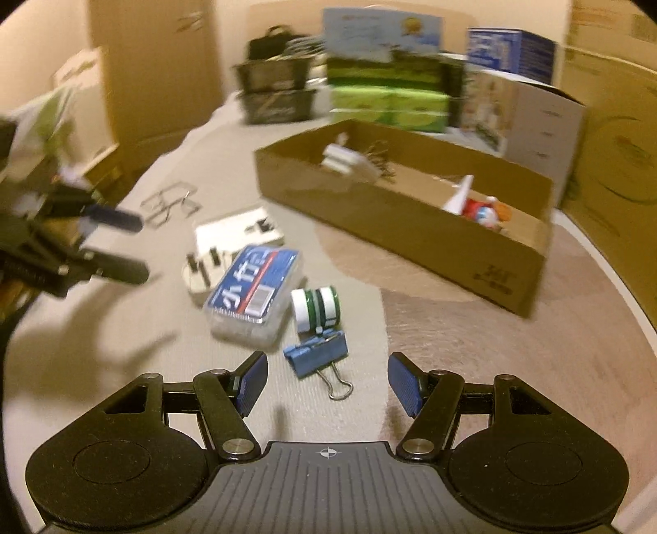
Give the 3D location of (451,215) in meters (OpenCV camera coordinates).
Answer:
(0.098, -0.055, 0.227)

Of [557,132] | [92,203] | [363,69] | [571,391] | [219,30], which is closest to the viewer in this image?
[571,391]

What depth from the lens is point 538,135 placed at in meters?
0.313

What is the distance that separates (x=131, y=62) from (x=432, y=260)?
7.115 feet

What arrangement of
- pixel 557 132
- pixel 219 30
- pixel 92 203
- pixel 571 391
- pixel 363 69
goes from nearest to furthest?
pixel 571 391, pixel 92 203, pixel 557 132, pixel 363 69, pixel 219 30

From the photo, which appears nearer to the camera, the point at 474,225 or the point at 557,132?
the point at 474,225

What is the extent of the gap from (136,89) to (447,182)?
205.3cm

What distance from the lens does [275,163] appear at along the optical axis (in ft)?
1.079

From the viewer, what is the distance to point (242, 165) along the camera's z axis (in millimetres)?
473

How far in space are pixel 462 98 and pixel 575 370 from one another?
0.653 meters

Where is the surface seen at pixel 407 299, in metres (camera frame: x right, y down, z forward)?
(0.066, 0.013, 0.254)

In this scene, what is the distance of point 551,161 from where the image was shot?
1.094 ft

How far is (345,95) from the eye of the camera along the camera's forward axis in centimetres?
55.8

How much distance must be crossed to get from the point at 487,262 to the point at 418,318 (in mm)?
74

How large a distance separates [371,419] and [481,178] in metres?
0.361

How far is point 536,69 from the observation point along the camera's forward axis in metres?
0.336

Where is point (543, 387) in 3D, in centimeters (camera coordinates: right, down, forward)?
(16.3, 7.9, 18.2)

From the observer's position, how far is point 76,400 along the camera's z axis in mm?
175

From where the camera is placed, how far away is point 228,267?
0.261 meters

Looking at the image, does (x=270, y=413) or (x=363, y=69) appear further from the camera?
(x=363, y=69)

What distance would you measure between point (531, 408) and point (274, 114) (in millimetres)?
761

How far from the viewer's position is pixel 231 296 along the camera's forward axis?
0.712 feet
